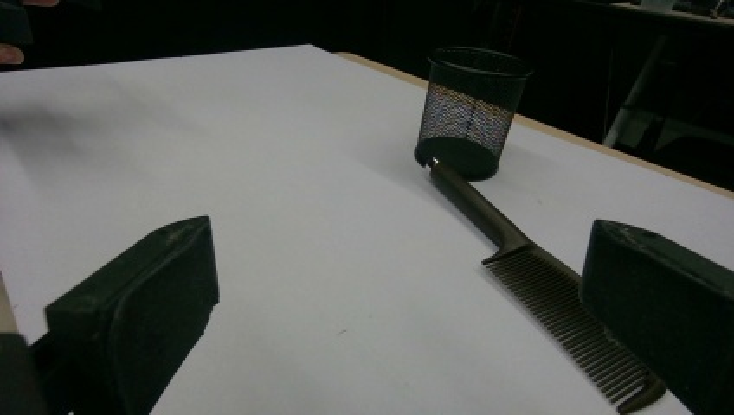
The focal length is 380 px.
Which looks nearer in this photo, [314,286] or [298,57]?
[314,286]

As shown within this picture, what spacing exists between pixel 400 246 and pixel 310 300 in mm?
78

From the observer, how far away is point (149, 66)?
20.55 inches

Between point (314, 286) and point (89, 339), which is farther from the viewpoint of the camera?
point (314, 286)

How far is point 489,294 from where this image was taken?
9.29 inches

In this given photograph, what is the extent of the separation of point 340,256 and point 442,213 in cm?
9.7

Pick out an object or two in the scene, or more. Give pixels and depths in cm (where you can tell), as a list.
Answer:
- black mesh cup [471,113]
- black comb [539,279]: 23.6 cm

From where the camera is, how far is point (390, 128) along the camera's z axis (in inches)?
16.93

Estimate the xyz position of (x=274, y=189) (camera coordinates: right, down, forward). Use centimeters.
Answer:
(-7.4, -1.5, 30.7)

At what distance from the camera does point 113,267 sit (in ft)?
0.21

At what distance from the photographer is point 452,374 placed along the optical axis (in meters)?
0.19

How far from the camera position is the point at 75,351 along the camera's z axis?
0.173 ft

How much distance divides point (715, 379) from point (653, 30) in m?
1.15

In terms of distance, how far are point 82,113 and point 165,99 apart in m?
0.08

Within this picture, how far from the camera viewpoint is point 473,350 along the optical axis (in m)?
0.20

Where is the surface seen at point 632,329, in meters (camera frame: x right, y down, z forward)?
(0.053, 0.024, 0.074)

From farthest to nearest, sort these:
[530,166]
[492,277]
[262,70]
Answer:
[262,70] → [530,166] → [492,277]

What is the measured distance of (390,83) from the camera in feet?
1.86
